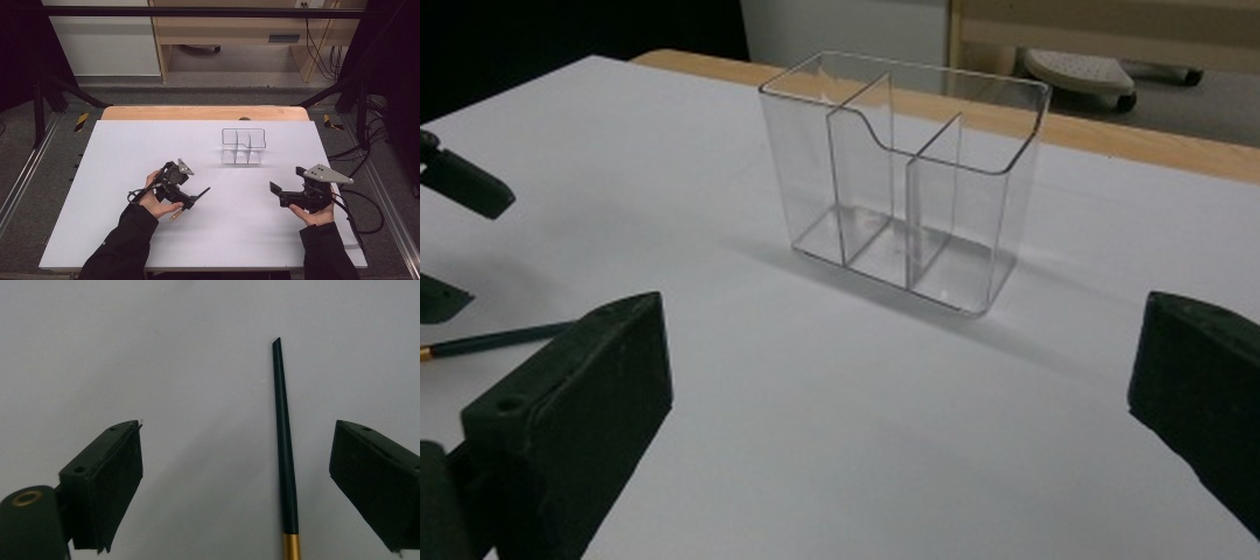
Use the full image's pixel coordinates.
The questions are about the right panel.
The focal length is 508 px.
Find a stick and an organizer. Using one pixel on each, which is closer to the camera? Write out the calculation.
Stick: pixel (465, 344), depth: about 26.8 cm
Organizer: pixel (904, 175), depth: about 22.7 cm
Compare the depths: 22.7 < 26.8
Closer: organizer
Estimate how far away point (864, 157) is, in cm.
23.3
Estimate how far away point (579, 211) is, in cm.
36.4
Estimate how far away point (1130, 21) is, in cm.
115.4
